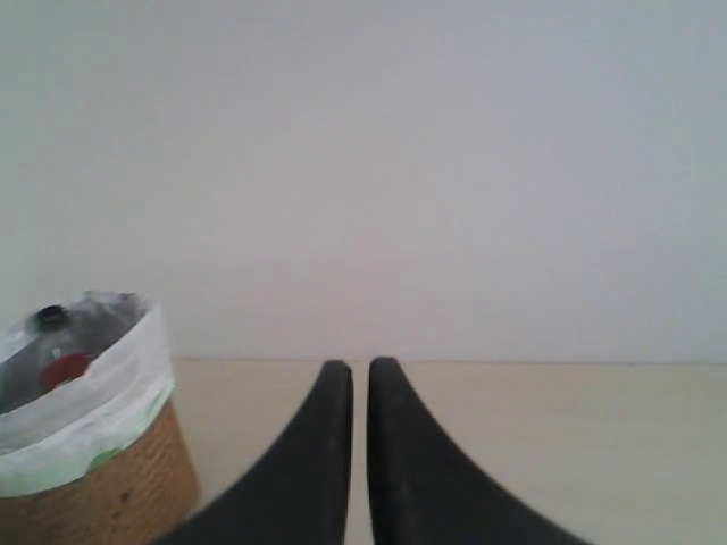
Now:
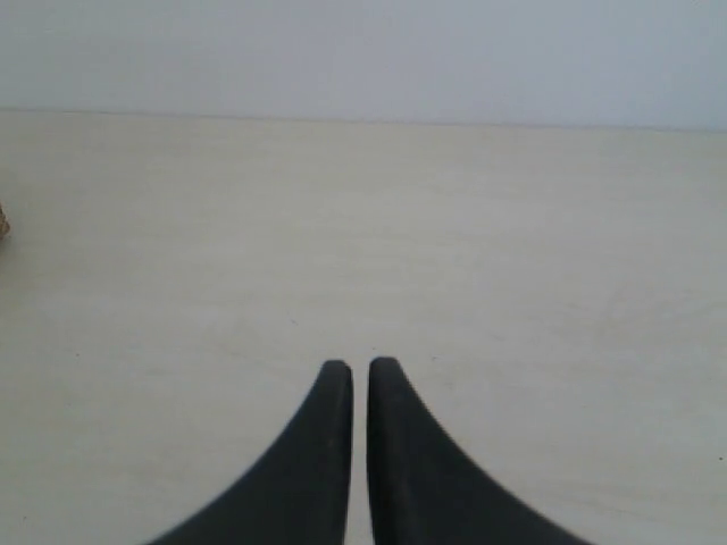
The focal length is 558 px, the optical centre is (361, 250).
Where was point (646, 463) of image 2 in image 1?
out of view
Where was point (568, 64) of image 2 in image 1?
[626, 319]
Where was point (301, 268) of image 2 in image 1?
hidden
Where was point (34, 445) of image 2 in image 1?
out of view
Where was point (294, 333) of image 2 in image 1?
out of view
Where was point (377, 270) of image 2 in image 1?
hidden
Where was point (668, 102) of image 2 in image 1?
[723, 343]
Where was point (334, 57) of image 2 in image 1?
[434, 320]
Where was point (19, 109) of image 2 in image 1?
[203, 364]
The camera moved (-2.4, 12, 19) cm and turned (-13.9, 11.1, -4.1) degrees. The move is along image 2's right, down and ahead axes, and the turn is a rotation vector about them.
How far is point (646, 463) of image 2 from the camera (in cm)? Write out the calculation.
Same point in image 1: out of view, so can't triangulate
Depth ≈ 29.8 cm
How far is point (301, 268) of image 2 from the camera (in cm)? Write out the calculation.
Same point in image 1: hidden, so can't triangulate
Depth ≈ 43.9 cm
